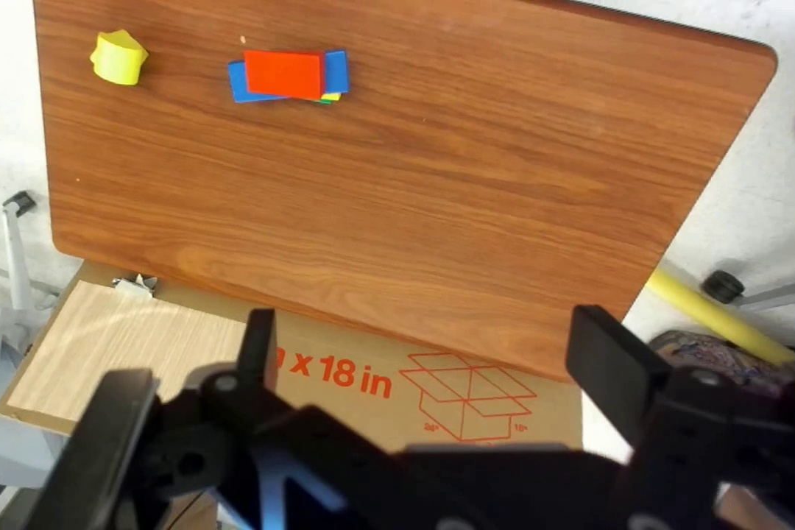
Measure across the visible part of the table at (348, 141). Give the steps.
Real span ≈ 59.7 cm
Endpoints: (40, 73), (685, 217)
Span in pixels = √((685 − 40)² + (217 − 73)²) = 661 px
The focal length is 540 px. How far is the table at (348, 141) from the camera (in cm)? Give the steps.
Distance from the camera = focal length × real span ÷ span in pixels = 540 × 59.7 ÷ 661 = 48.8 cm
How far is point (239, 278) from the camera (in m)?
0.58
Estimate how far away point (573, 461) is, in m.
0.10
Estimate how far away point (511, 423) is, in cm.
54.8
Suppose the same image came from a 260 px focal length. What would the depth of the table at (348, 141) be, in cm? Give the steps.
Distance from the camera = focal length × real span ÷ span in pixels = 260 × 59.7 ÷ 661 = 23.5 cm
